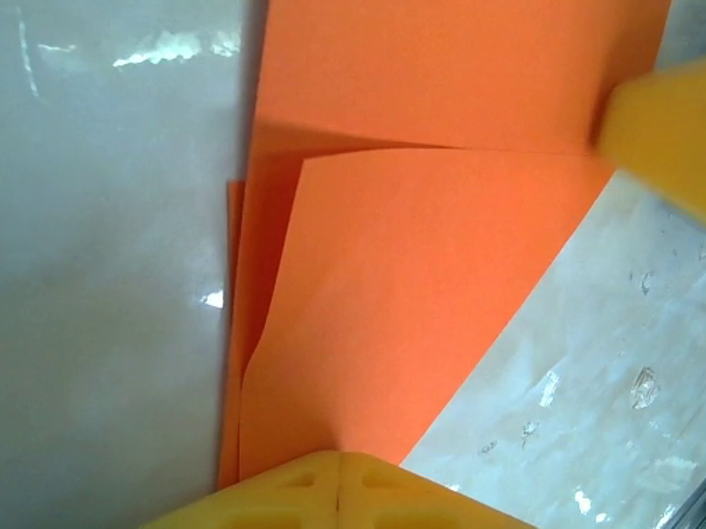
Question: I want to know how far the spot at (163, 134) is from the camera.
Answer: about 0.060 m

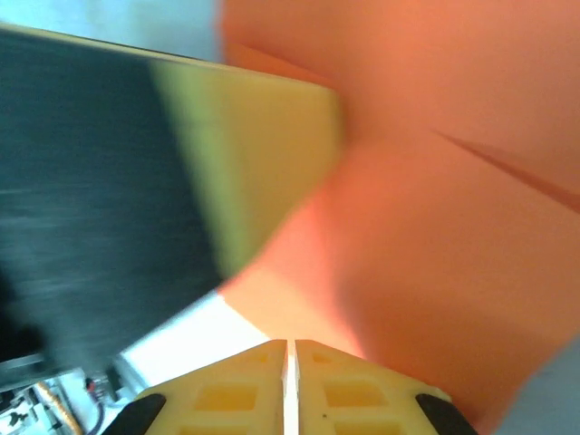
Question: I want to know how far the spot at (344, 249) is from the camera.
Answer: about 0.093 m

